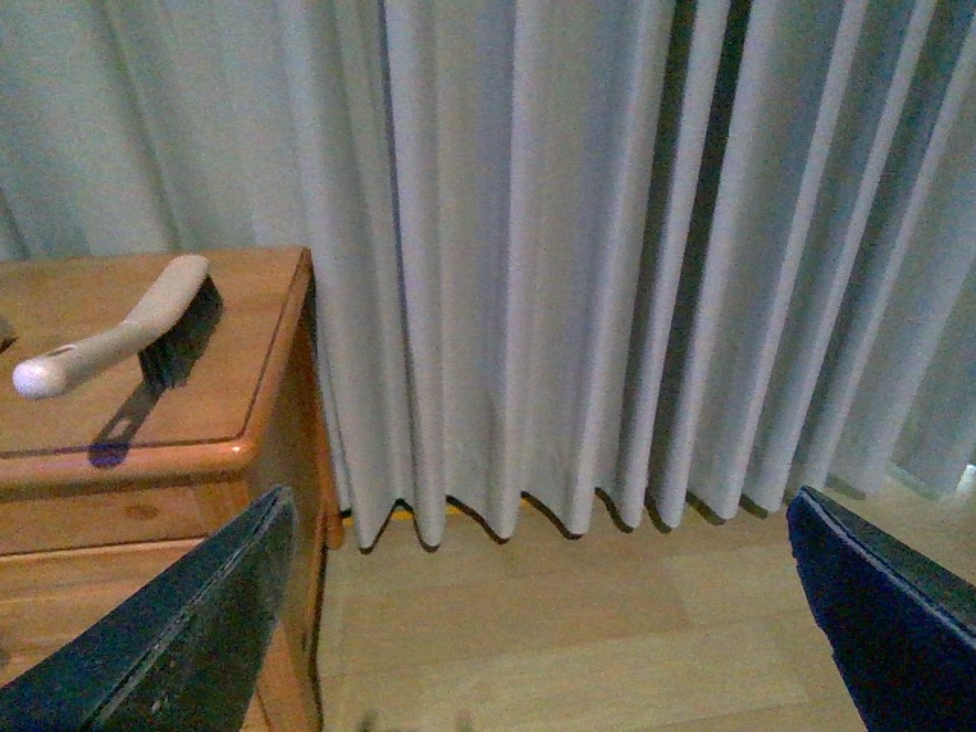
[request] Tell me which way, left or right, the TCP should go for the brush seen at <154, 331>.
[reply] left
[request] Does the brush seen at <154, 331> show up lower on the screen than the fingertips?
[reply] no
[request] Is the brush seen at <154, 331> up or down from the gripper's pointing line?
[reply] down
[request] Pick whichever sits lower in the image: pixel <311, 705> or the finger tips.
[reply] pixel <311, 705>
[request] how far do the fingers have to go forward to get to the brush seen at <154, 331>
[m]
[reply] ~0.337 m
